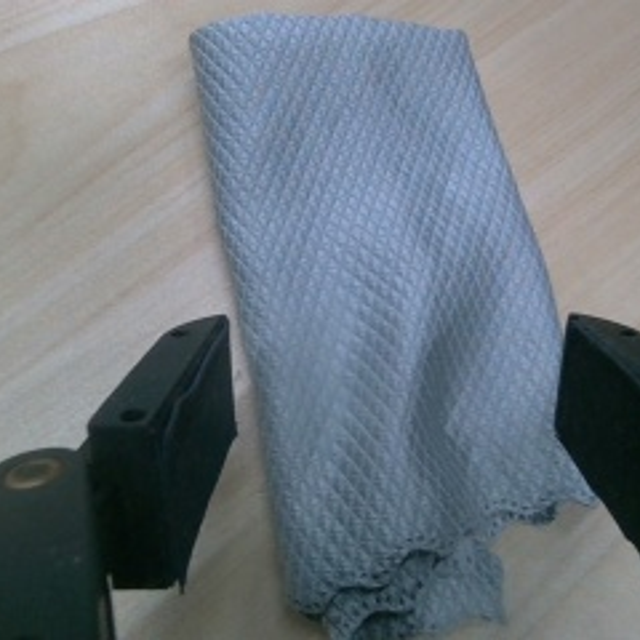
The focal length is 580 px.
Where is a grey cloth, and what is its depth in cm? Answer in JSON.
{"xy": [382, 308], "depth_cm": 12.3}
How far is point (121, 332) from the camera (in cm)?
12.9
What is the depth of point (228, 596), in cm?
11.4
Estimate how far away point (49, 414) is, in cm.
12.1
